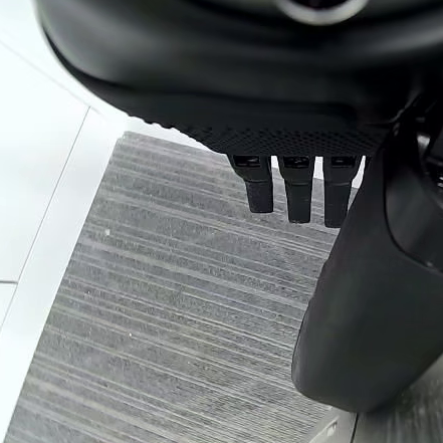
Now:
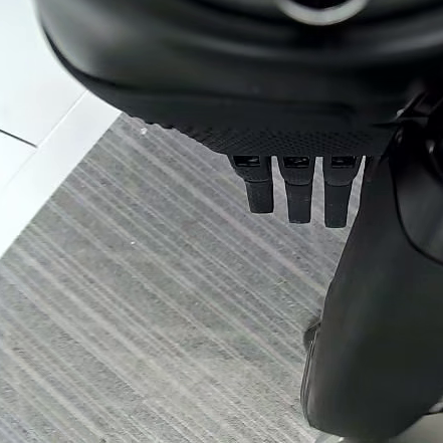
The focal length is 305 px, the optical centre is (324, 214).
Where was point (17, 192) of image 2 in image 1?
[15, 329]
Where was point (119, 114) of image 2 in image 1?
[82, 224]
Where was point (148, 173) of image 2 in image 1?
[124, 265]
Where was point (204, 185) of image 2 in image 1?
[177, 256]
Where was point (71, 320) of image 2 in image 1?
[101, 428]
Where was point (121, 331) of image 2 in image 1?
[148, 422]
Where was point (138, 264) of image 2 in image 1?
[142, 352]
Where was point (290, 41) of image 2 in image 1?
on the gripper
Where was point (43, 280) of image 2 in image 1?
[64, 400]
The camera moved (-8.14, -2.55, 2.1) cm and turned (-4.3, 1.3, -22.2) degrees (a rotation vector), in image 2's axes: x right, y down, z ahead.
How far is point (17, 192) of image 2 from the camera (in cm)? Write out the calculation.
In image 1: (15, 329)
Lens distortion: too large to triangulate
Depth by eye ≈ 56.4 cm
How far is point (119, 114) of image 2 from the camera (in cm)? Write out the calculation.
In image 1: (82, 224)
Lens distortion: small
Without the rotation = (82, 224) rotated by (4.3, -1.3, 22.2) degrees = (87, 105)
Shift in x = 87 − 119 = -32 px
Pixels from centre = 87 − 324 = -237 px
Depth = (focal length × move right − pixels from centre × move ahead) ÷ shift = (305 × (-8.14) − (-237) × 2.1) ÷ (-32) = (-2482.7 − (-497.7)) ÷ (-32) = -1985 ÷ (-32) = 62.0 cm
